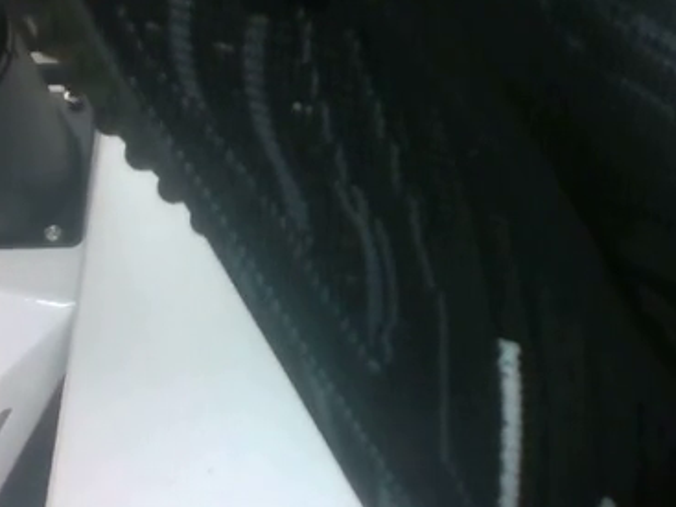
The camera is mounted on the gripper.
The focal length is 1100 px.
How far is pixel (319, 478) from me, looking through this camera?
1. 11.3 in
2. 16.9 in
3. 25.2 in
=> 2.
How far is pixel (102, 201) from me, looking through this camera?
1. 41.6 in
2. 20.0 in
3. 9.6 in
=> 2.
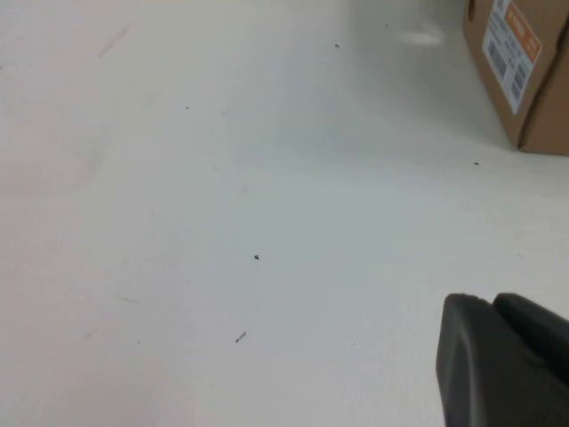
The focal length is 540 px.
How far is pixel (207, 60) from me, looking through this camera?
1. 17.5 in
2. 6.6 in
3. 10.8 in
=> 1.
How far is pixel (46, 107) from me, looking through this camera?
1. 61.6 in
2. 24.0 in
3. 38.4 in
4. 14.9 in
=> 4.
